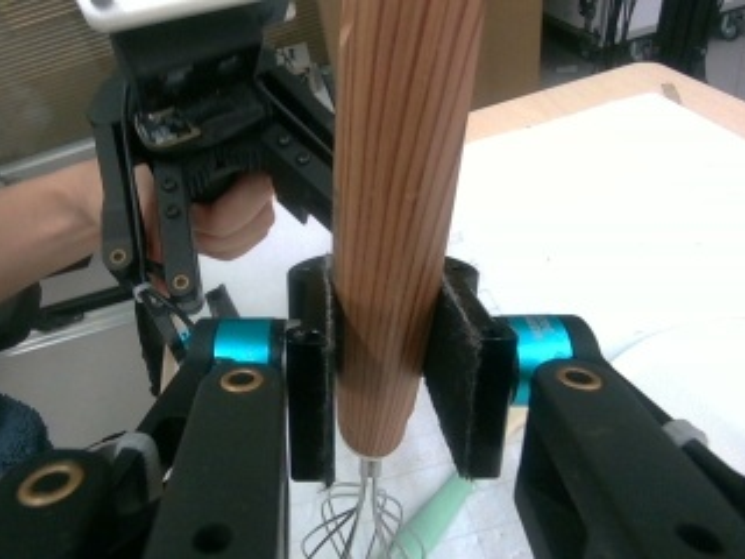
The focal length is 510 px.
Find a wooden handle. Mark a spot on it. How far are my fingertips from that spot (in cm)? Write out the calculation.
Where the fingertips would meet: at (366, 307), depth ≈ 11.2 cm
Wooden handle: at (410, 40), depth ≈ 6.3 cm
Forward = object depth - fingertip depth = 6.3 - 11.2 = -4.9 cm
Right of the fingertips ≈ 0.2 cm
Down from the fingertips ≈ -3.6 cm
Total distance = √(forward² + right² + down²) = √((-4.9)² + 0.2² + (-3.6)²) = 6.1 cm
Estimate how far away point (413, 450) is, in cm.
29.1
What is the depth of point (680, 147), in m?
0.438
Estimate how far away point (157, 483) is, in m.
0.064
